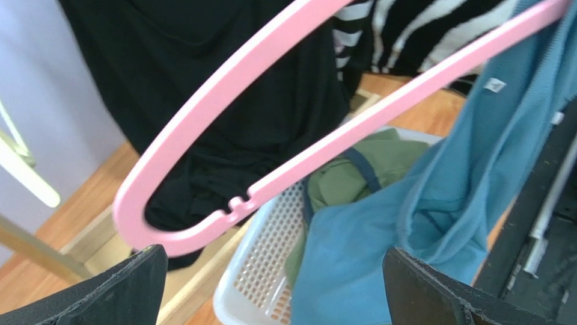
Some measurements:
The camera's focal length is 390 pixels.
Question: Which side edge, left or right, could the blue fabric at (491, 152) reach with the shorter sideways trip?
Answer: Right

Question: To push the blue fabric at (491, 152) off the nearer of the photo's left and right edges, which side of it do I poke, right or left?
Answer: Left

